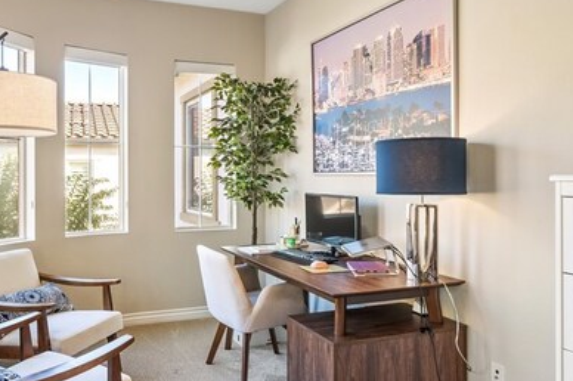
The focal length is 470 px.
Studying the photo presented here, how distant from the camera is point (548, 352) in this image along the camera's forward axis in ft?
7.21

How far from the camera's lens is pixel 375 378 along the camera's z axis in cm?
235

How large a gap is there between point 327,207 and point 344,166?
335mm

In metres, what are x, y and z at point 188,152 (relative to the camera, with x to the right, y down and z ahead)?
(-0.93, -0.36, 4.32)

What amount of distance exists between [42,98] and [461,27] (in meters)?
2.18

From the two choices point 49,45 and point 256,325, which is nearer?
point 256,325

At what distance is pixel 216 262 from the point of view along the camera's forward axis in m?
2.87

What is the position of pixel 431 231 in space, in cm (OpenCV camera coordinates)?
(74, 21, 255)

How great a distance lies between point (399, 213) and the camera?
3.01 m

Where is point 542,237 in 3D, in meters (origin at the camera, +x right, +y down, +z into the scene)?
(1.10, 0.20, 2.21)

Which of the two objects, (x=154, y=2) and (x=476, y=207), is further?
(x=154, y=2)

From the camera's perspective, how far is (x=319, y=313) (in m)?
2.72

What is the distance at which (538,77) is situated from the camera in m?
2.21

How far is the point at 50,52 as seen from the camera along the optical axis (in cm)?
349

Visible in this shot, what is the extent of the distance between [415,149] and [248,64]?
2.58 meters

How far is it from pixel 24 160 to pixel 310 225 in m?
2.27

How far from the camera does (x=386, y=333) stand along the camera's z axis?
95.6 inches

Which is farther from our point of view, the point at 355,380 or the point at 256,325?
the point at 256,325

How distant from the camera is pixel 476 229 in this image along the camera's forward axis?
8.27ft

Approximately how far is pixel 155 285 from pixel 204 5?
8.52 ft

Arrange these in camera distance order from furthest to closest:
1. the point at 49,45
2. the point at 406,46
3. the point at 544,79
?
1. the point at 49,45
2. the point at 406,46
3. the point at 544,79

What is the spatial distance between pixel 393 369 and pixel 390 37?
1911mm

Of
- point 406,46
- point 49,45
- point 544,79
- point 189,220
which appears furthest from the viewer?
point 189,220
